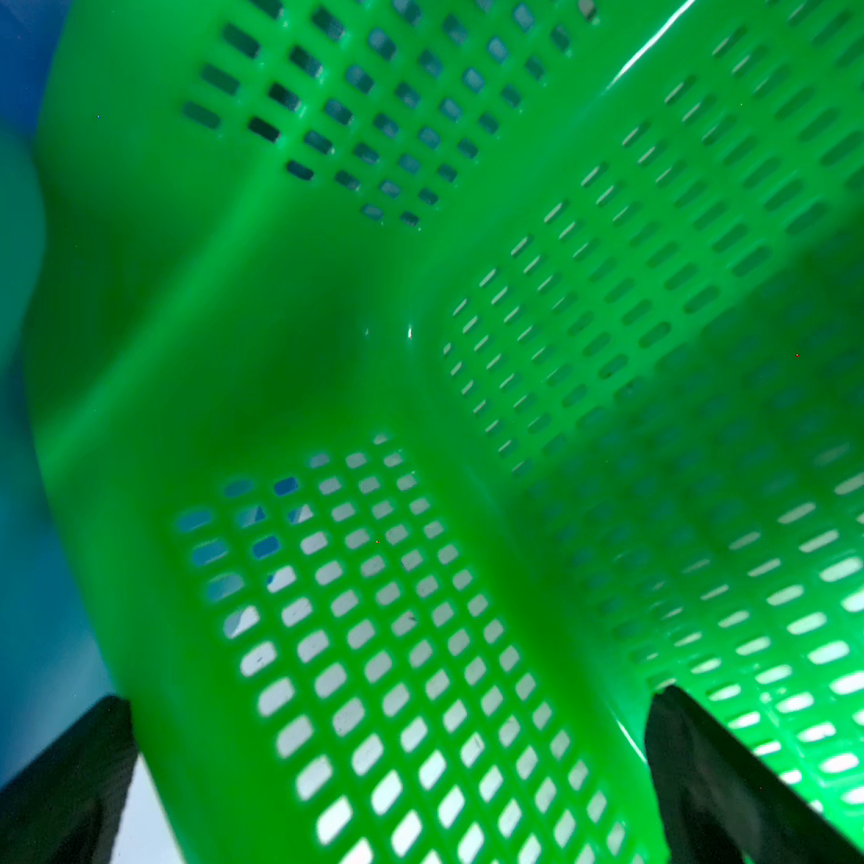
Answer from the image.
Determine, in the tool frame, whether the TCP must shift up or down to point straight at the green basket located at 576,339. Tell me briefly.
The gripper should go up.

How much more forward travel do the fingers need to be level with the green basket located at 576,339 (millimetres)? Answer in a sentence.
Projected onto the approach axis, the distance from the fingertips to the green basket located at 576,339 comes to 82 mm.

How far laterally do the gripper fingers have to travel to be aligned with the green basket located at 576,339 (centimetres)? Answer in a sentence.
Compared with the fingertips, the green basket located at 576,339 sits off to the side by 5.5 cm to the right.

